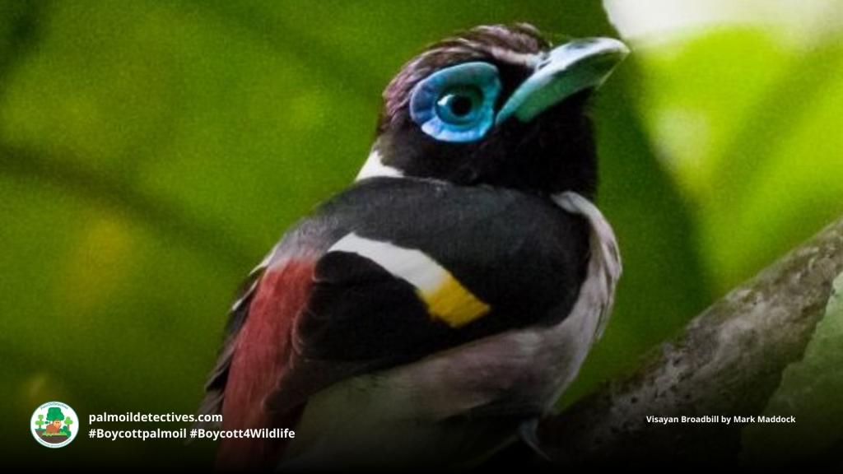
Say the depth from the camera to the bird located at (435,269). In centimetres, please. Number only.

27.4

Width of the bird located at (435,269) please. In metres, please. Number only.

0.045

